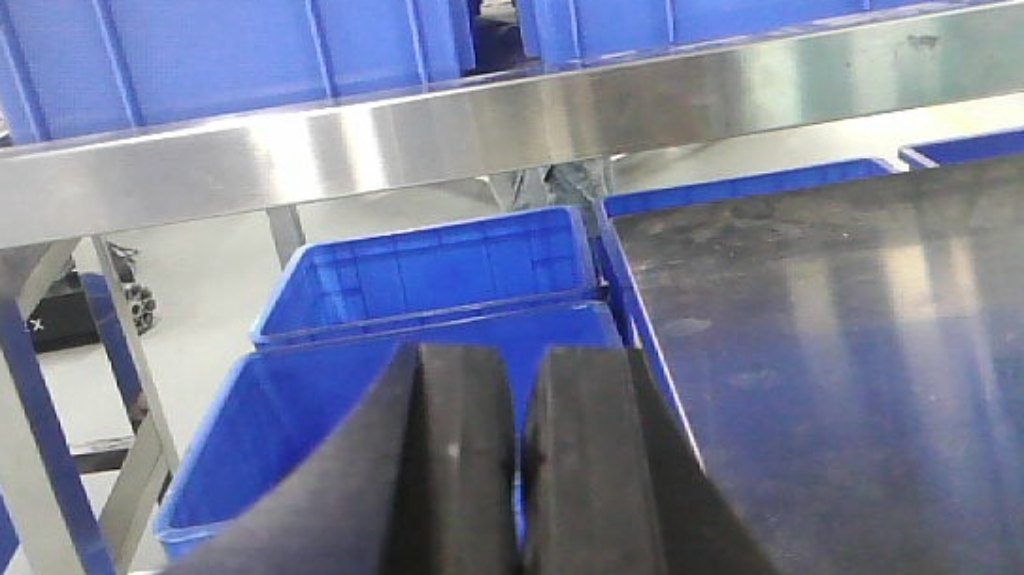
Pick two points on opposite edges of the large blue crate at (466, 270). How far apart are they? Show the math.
Physical span ≈ 41.6 cm
Opposite edges: (272, 301), (588, 251)
Apparent span = √((588 - 272)² + (301 - 251)²) = 320 px
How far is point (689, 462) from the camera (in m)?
0.100
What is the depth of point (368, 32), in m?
0.625
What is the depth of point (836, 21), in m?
0.610
